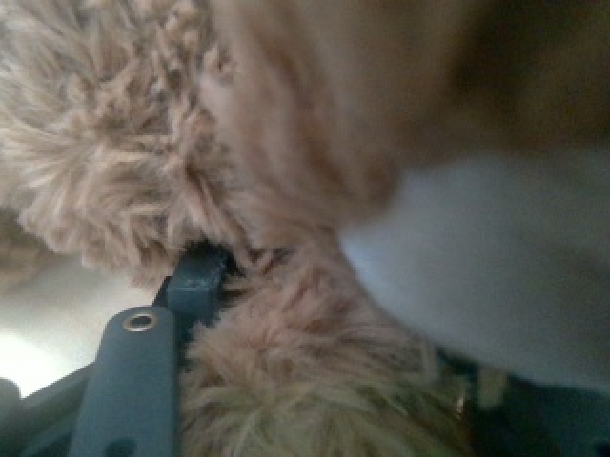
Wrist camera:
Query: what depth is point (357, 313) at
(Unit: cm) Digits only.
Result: 7.4
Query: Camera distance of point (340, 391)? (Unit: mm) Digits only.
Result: 68
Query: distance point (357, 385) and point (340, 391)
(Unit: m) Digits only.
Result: 0.003
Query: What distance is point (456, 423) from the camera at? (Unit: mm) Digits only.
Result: 68
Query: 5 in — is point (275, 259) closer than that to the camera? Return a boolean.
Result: True
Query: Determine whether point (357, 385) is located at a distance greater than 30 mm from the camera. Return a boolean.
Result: True
